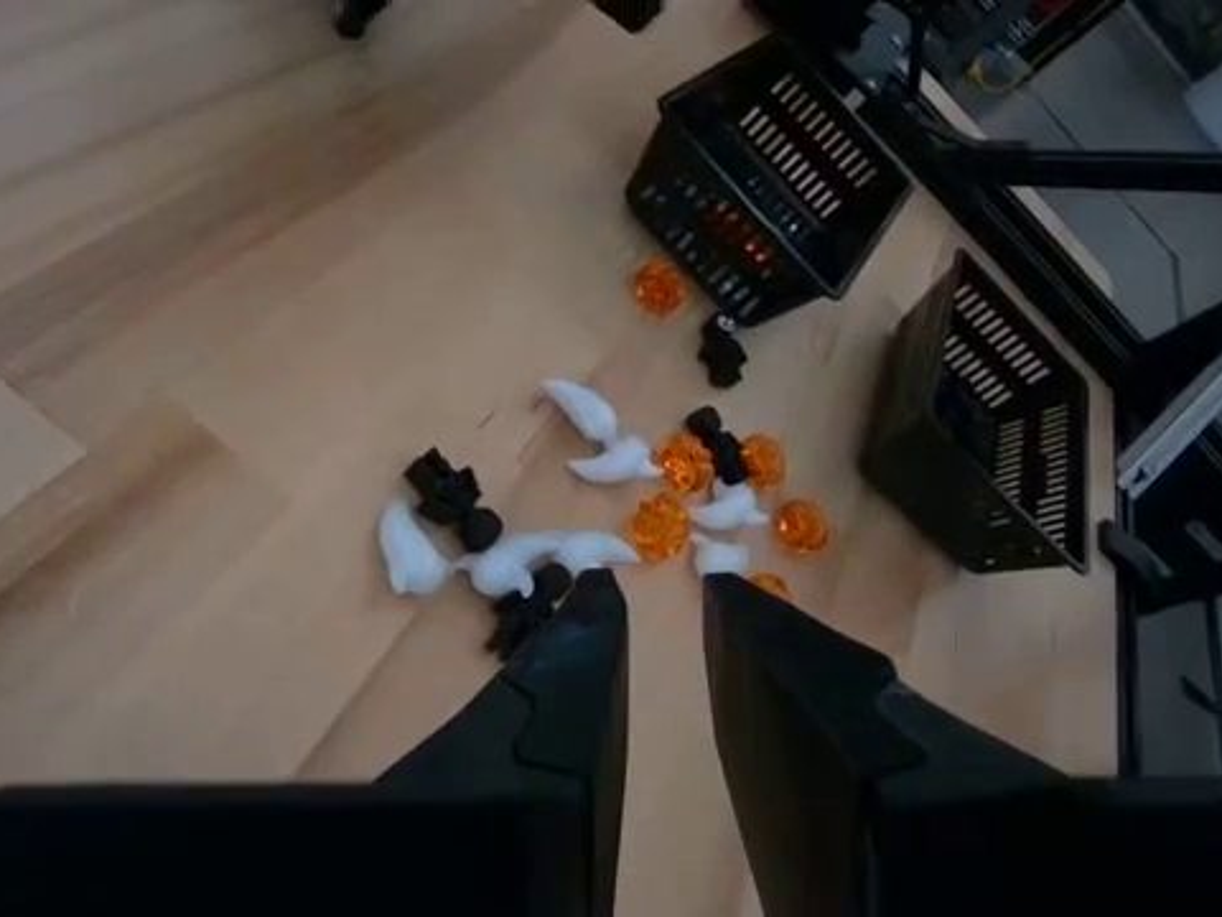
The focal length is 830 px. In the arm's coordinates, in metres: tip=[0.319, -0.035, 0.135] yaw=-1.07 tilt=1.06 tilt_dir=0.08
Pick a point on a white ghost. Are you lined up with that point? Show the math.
White ghost: at (418, 569)
Where the gripper would land if lowered vertically: (317, 793)
Gap right in the image ≈ 0.014 m
Gap up in the image ≈ 0.062 m
Image right, in the arm's axes = (cos(yaw), sin(yaw)) = (cos(-1.07), sin(-1.07)) = (0.480, -0.877)
Image up, in the arm's axes = (-sin(yaw), cos(yaw)) = (0.877, 0.480)
Move = gap right · image right + gap up · image up = 0.014 · (0.480, -0.877) + 0.062 · (0.877, 0.480) = (0.061, 0.017) m
New position = tip + move = (0.319, -0.035) + (0.061, 0.017) = (0.380, -0.018) m
Distance to move = √(0.061² + 0.017²) = 0.063 m
Lined up (within 0.02 m)? 0.063 ≥ 0.02, so no
